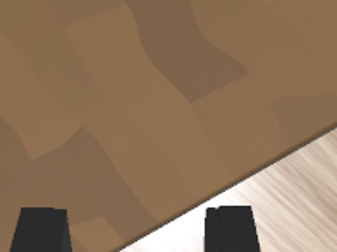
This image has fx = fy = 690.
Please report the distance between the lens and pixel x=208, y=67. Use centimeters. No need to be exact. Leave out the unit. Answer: 22
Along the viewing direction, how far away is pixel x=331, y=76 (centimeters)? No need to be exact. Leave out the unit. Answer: 22
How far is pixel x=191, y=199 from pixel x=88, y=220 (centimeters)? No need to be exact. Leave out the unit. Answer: 4
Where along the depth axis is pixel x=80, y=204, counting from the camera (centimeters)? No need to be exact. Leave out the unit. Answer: 26
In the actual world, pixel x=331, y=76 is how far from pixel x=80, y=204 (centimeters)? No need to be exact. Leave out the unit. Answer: 10
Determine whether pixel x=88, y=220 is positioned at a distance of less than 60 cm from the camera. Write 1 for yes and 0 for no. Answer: 1
